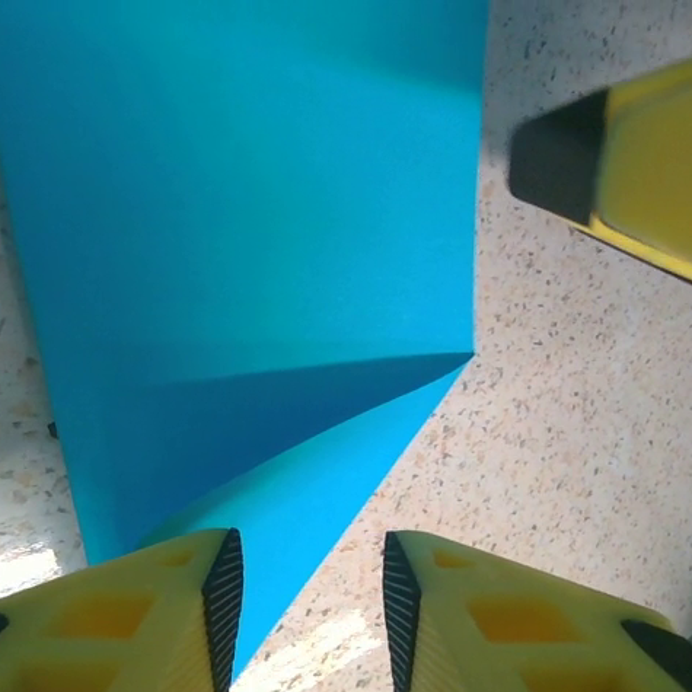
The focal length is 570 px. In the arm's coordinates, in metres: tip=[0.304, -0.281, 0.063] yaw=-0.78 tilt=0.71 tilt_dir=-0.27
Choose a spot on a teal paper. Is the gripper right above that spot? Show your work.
Teal paper: pixel (241, 178)
Going straight down, the gripper lands at: (188, 471)
Gap right in the image ~ 0.012 m
Gap up in the image ~ 0.066 m
Image right, in the arm's axes = (cos(yaw), sin(yaw)) = (cos(-0.78), sin(-0.78)) = (0.711, -0.703)
Image up, in the arm's axes = (-sin(yaw), cos(yaw)) = (0.703, 0.711)
Move = gap right * image right + gap up * image up = 0.012 * (0.711, -0.703) + 0.066 * (0.703, 0.711) = (0.055, 0.038) m
Target = tip + move = (0.304, -0.281) + (0.055, 0.038) = (0.359, -0.243) m
Length of the move = sqrt(0.055**2 + 0.038**2) = 0.067 m
Lined up (within 0.02 m)? 0.067 >= 0.02, so no
